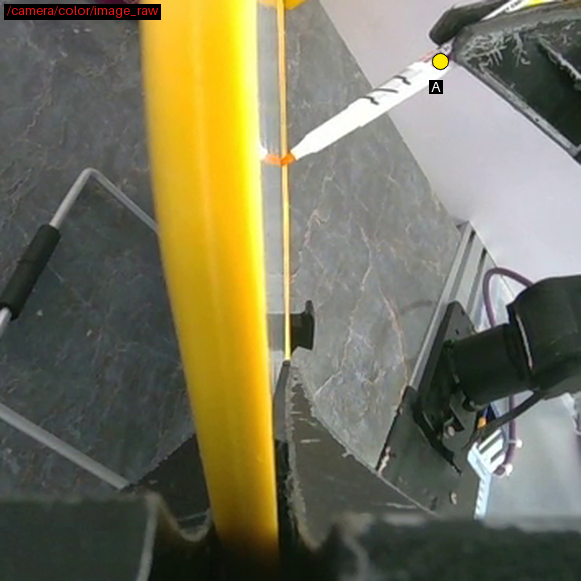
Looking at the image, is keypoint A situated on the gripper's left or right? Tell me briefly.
To center on keypoint A, the arm must translate right.
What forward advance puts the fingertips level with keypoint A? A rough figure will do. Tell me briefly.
Depth-wise, along the approach, keypoint A lies in front of the fingers by 156 millimetres.
